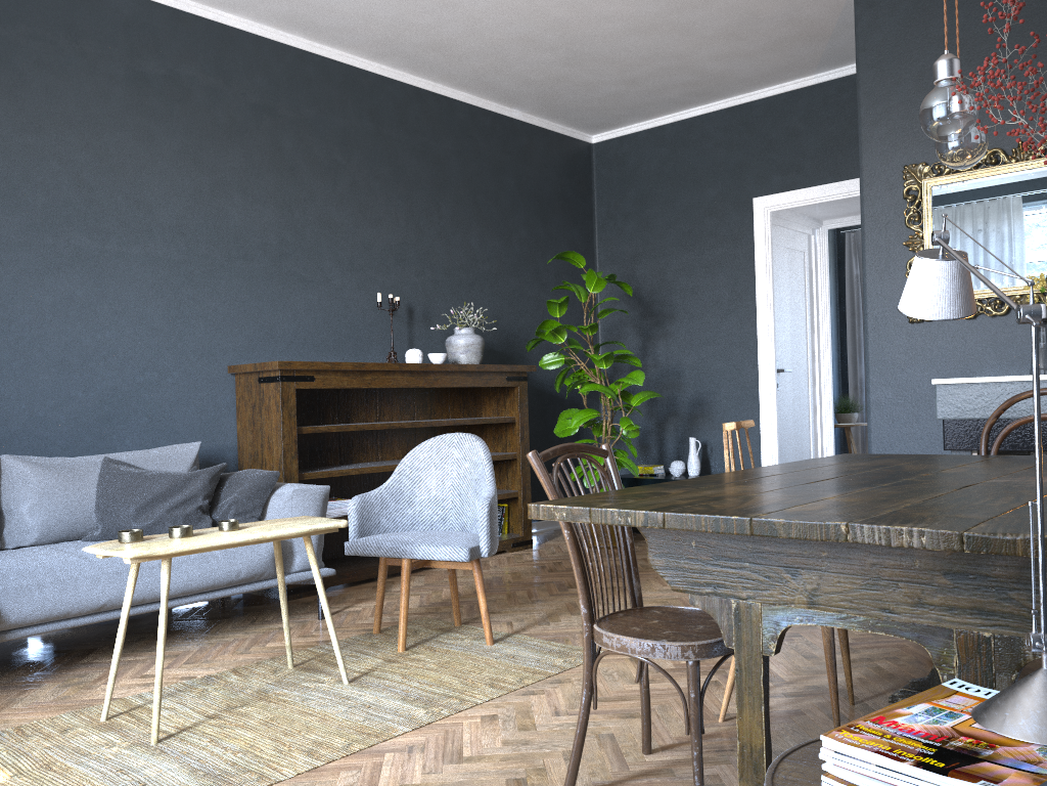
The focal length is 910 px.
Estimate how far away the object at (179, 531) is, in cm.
281.9
